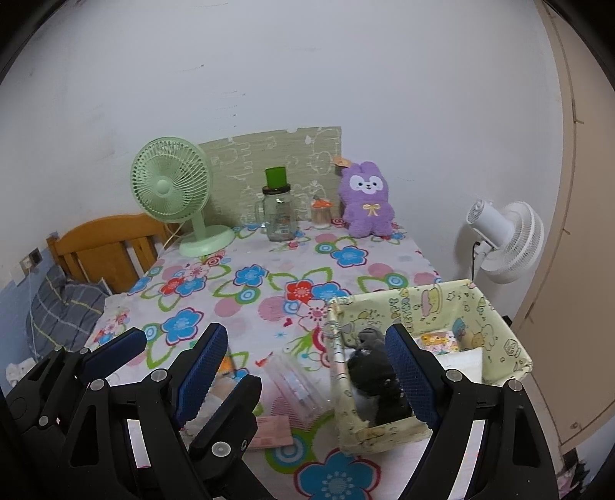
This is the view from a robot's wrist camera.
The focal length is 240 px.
The actual distance between the surface at (339, 416) and the surface at (248, 204) is close to 66 cm.
Along the camera's viewing axis, the surface at (162, 349) is 32 cm out.
Between the surface at (475, 311) and the surface at (394, 112), the more distant from the lens is the surface at (394, 112).
From the lens, the surface at (248, 204) is about 70 cm away.
